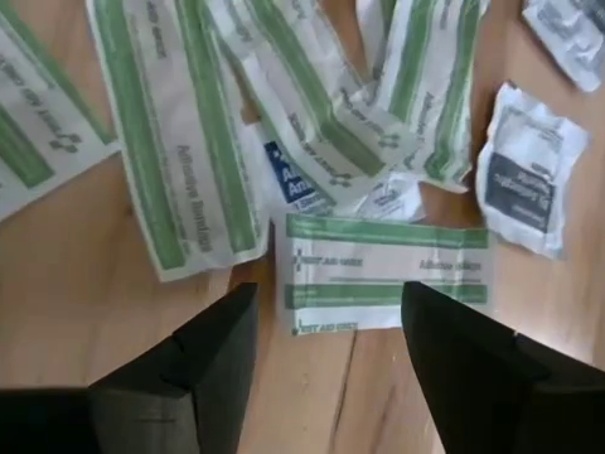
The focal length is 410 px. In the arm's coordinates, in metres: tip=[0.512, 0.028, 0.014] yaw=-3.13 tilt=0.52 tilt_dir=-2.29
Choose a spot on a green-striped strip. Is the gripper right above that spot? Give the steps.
Green-striped strip: pixel (387, 267)
Spot straight below the gripper: (313, 287)
Gap right in the image ≈ 0.027 m
Gap up in the image ≈ 0.006 m
Image right, in the arm's axes = (cos(yaw), sin(yaw)) = (cos(-3.13), sin(-3.13)) = (-1.000, -0.012)
Image up, in the arm's axes = (-sin(yaw), cos(yaw)) = (0.012, -1.000)
Move = gap right · image right + gap up · image up = 0.027 · (-1.000, -0.012) + 0.006 · (0.012, -1.000) = (-0.027, -0.006) m
Target = tip + move = (0.512, 0.028) + (-0.027, -0.006) = (0.485, 0.022) m
Distance to move = √((-0.027)² + (-0.006)²) = 0.028 m
Lined up (within 0.02 m)? 0.028 ≥ 0.02, so no
